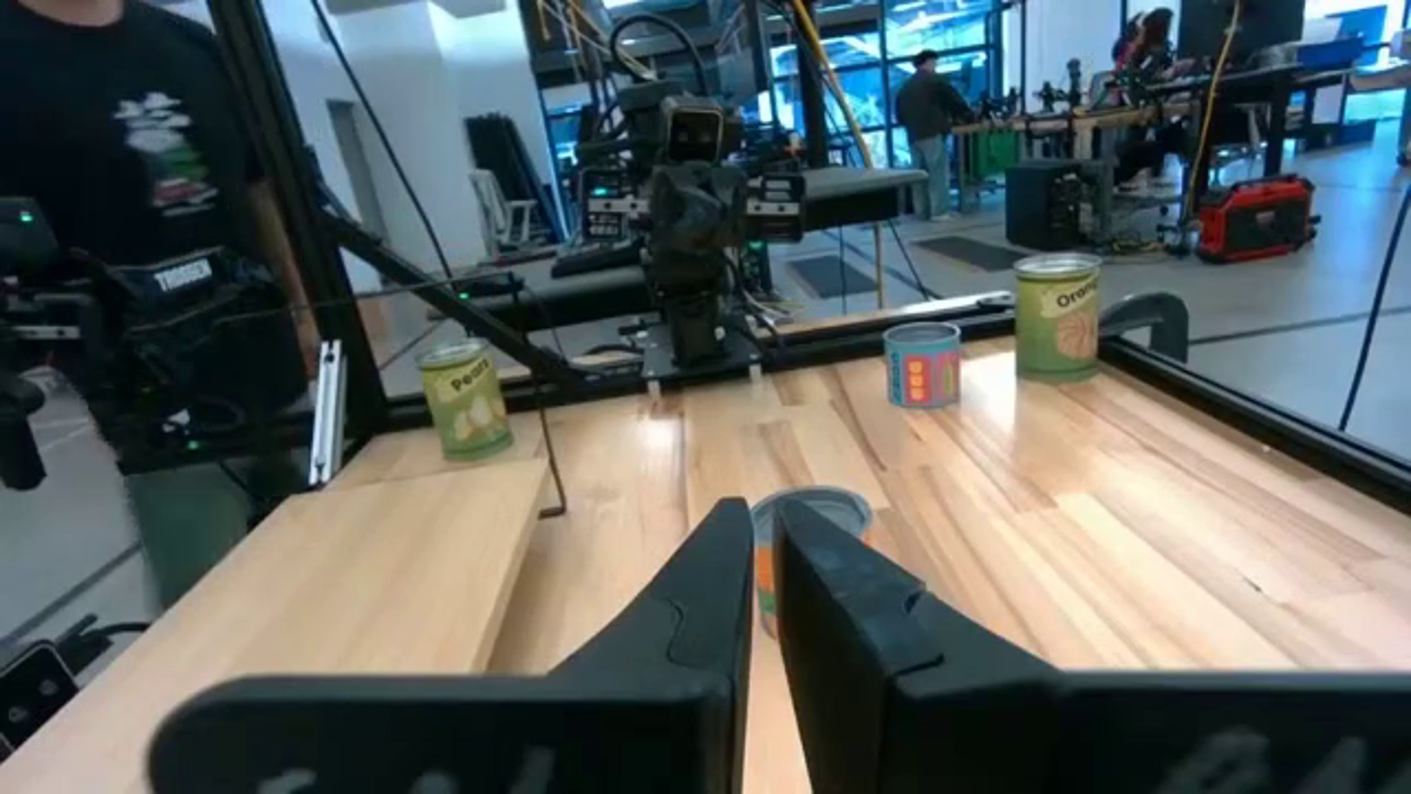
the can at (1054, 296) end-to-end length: 0.11 m
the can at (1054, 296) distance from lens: 0.60 m
